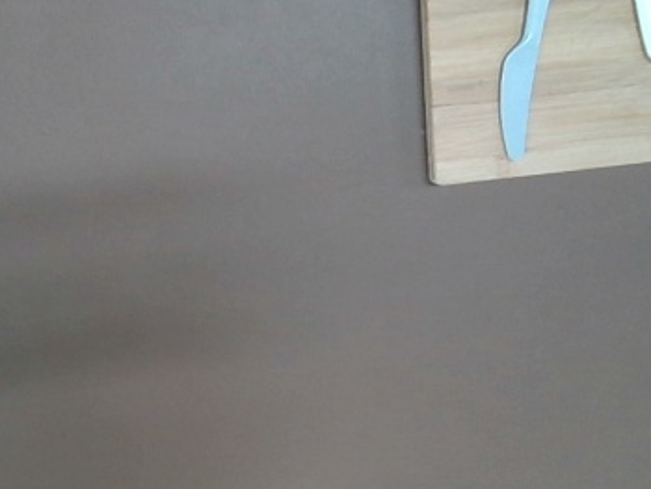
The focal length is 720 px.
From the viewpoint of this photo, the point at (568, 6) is 51.6 centimeters away.
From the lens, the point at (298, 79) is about 51.1 centimeters away.
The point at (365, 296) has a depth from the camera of 55.0 centimeters.
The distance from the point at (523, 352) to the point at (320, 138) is 23.0 centimeters.
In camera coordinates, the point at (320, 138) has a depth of 52.1 centimeters.
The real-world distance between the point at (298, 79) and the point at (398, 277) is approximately 16.4 centimeters.
